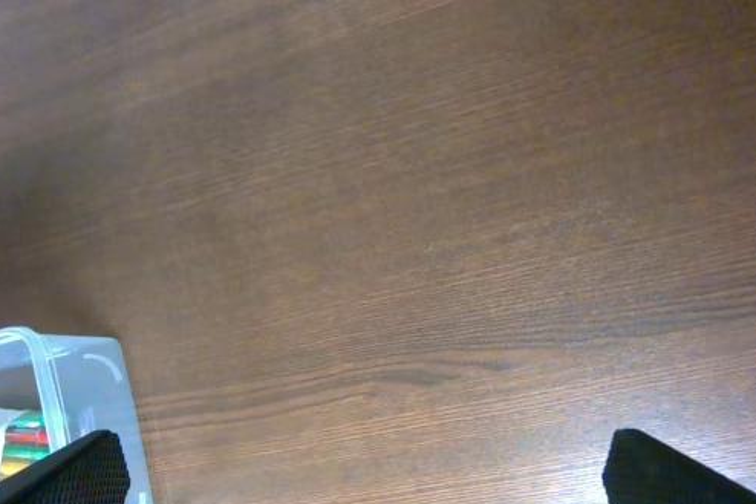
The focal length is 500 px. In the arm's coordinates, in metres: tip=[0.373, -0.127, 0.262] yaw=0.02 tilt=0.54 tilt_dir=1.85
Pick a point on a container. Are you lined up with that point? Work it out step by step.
Container: at (14, 374)
Going straight down, the gripper lands at: (419, 357)
Offset right in the image ≈ -0.337 m
Offset up in the image ≈ -0.020 m
Image right, in the arm's axes = (cos(yaw), sin(yaw)) = (cos(0.02), sin(0.02)) = (1.000, 0.020)
Image up, in the arm's axes = (-sin(yaw), cos(yaw)) = (-0.020, 1.000)
Move = offset right · image right + offset up · image up = -0.337 · (1.000, 0.020) + (-0.020) · (-0.020, 1.000) = (-0.337, -0.027) m
New position = tip + move = (0.373, -0.127) + (-0.337, -0.027) = (0.036, -0.154) m
Distance to move = √((-0.337)² + (-0.027)²) = 0.338 m
Lined up (within 0.02 m)? 0.338 ≥ 0.02, so no
